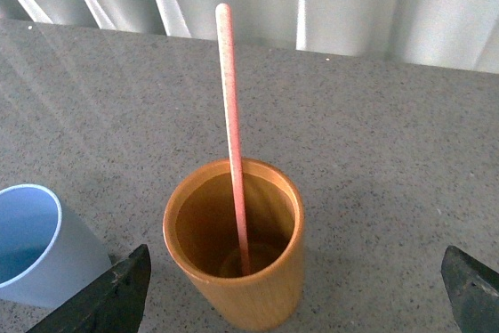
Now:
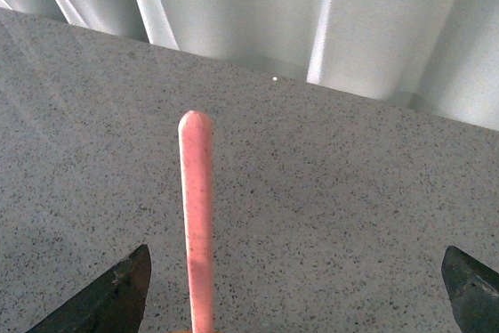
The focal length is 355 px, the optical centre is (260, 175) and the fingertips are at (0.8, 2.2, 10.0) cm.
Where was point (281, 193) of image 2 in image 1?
[282, 128]
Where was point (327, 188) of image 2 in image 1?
[318, 121]
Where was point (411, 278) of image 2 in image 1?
[386, 174]
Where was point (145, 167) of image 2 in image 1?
[176, 122]
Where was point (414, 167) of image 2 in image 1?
[384, 100]
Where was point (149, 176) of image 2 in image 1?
[180, 128]
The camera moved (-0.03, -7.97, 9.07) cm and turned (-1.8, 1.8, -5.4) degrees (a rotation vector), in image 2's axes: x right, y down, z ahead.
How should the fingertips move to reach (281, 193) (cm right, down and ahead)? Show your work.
In image 1: (282, 128)
Lens distortion: small
Corrected for the turn = (282, 128) rotated by (1.8, -1.8, 5.4) degrees = (276, 118)
Disparity in y = 118 - 193 = -75 px
Pixels from centre = 118 - 175 = -57 px
Depth = (focal length · move down - pixels from centre · move ahead) / disparity = (355 · (-7.97) - (-57) · 9.07) / (-75) = (-2829.35 - (-516.99)) / (-75) = -2312.36 / (-75) = 30.8 cm
Right of the camera = (x - centre x) · depth / focal length = (281 - 260) · 30.8 / 355 = 1.8 cm
Down from the camera = (y - centre y) · depth / focal length = (193 - 175) · 30.8 / 355 = 1.6 cm
From the fingertips = (right, down, depth) - fingertips = (1.8, 1.6, 30.8) - (0.8, 2.2, 10.0) = (1.0, -0.6, 20.8) cm
Is that point where the fingertips would close? no
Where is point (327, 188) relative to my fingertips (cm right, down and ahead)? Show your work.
In image 1: (318, 121)
Lens distortion: small
Corrected for the turn = (318, 121) rotated by (1.8, -1.8, 5.4) degrees = (312, 115)
Disparity in y = 115 - 188 = -73 px
Pixels from centre = 115 - 175 = -60 px
Depth = (focal length · move down - pixels from centre · move ahead) / disparity = (355 · (-7.97) - (-60) · 9.07) / (-73) = (-2829.35 - (-544.2)) / (-73) = -2285.15 / (-73) = 31.3 cm
Right of the camera = (x - centre x) · depth / focal length = (327 - 260) · 31.3 / 355 = 5.9 cm
Down from the camera = (y - centre y) · depth / focal length = (188 - 175) · 31.3 / 355 = 1.1 cm
From the fingertips = (right, down, depth) - fingertips = (5.9, 1.1, 31.3) - (0.8, 2.2, 10.0) = (5.1, -1.1, 21.3) cm
Is that point where the fingertips would close? no
